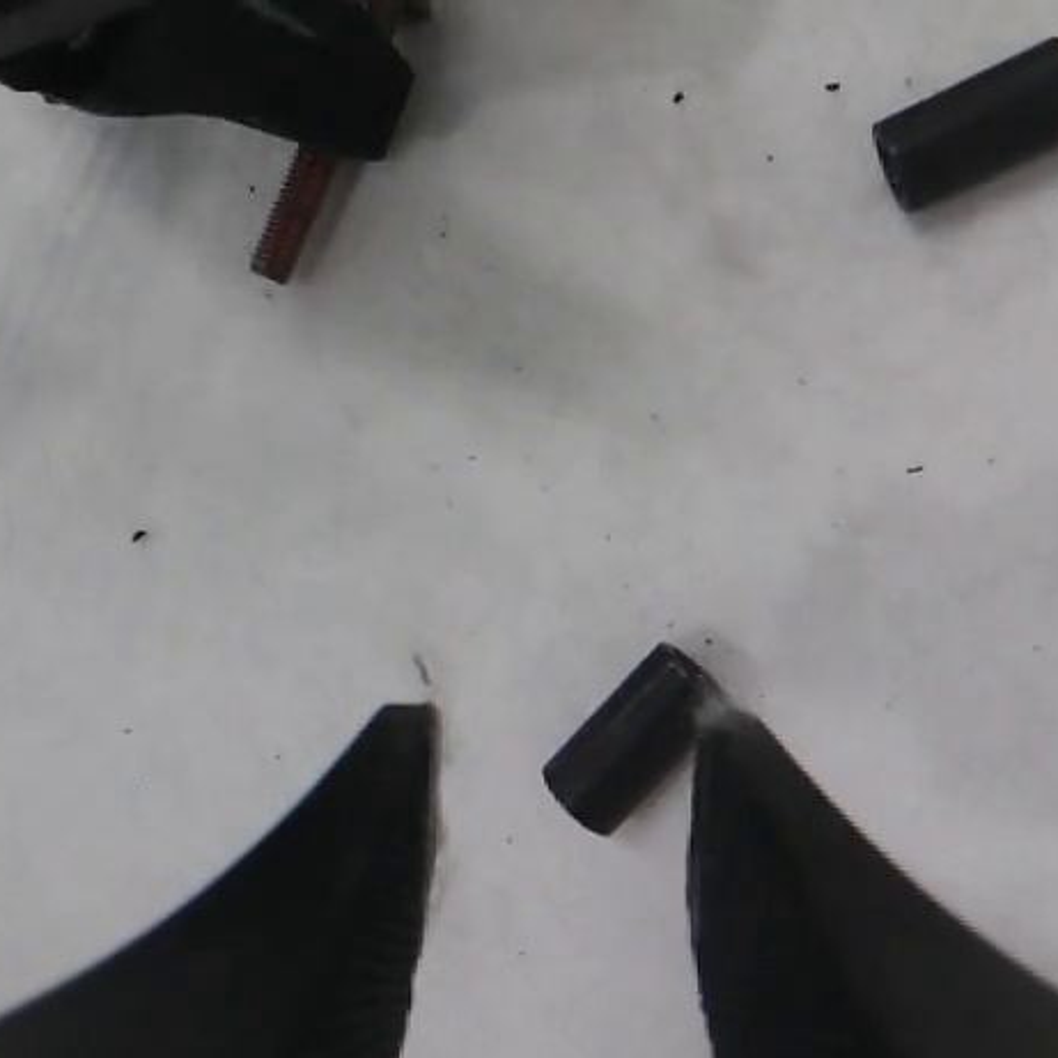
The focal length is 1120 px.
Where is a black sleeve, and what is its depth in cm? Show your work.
Location: (623, 737)
Edge pixels: (567, 813), (701, 668)
Size in pixels = sqrt((701 - 567)^2 + (813 - 668)^2) = 197 px
True size ≈ 3.6 cm
Distance from the camera = focal length * true size / size in pixels = 1120 * 3.6 / 197 = 20.5 cm
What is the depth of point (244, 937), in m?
0.075
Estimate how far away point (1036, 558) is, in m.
0.197
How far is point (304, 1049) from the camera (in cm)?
6.8
